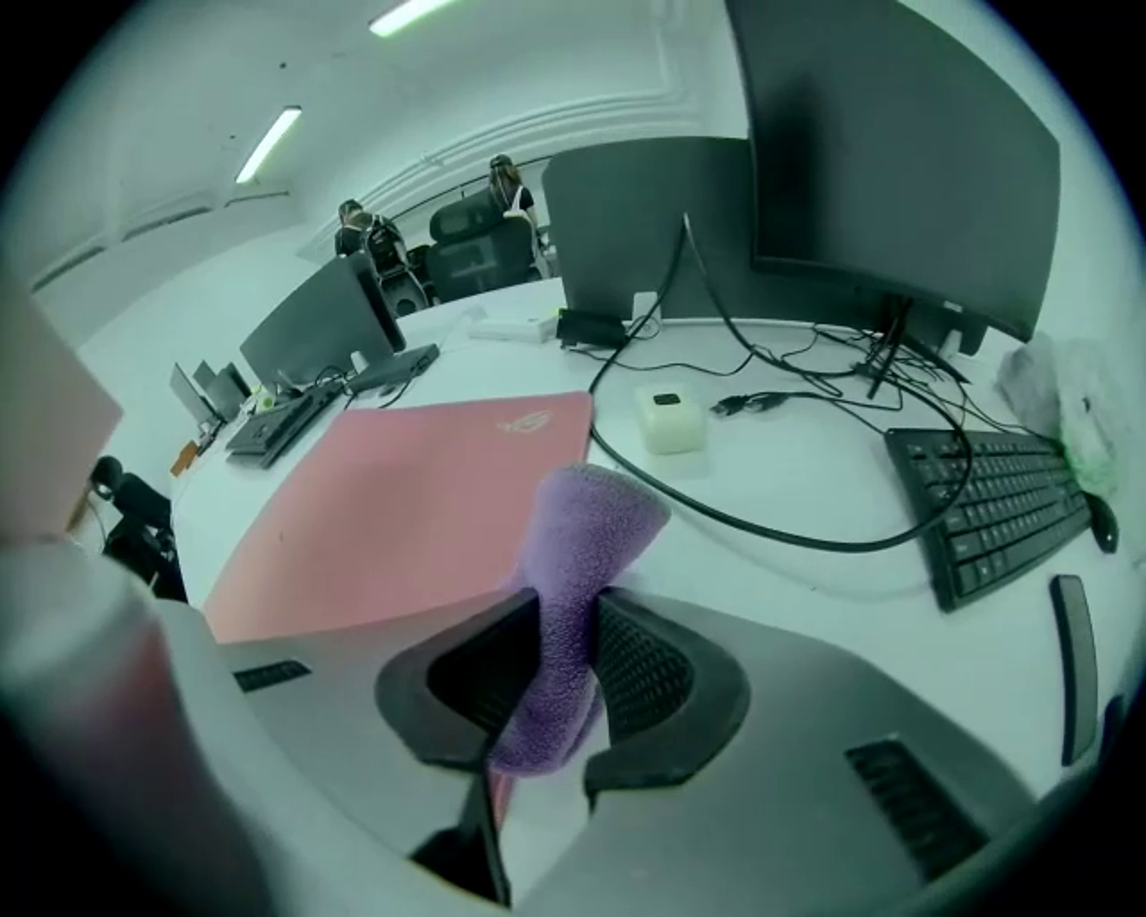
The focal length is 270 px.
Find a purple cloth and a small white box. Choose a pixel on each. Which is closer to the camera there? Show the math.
Purple cloth: at (582, 522), depth ≈ 10.0 cm
Small white box: at (677, 421), depth ≈ 18.9 cm
Compare the depths: 10.0 < 18.9
Closer to the camera: purple cloth
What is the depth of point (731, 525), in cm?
14.4
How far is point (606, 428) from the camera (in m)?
0.24
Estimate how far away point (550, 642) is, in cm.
9.2
